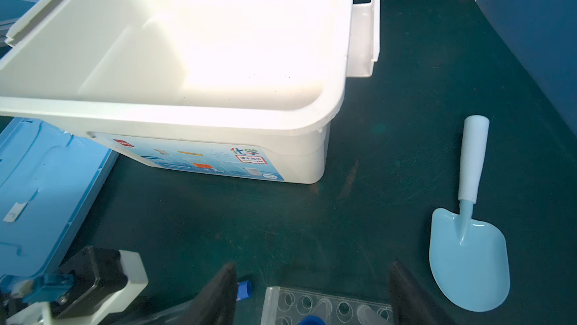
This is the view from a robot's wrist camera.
According to the wrist camera, the white bin @ (187, 63) sits relative to the claw's center line at 3.1 centimeters up.
Distance from the claw tips to the light blue toy shovel @ (468, 247) is estimated at 23.1 centimeters.
The side-to-side move that centers the gripper on the white bin @ (187, 63) is 20.9 centimeters left.
The camera sees the white bin @ (187, 63) at a depth of 39.5 centimeters.
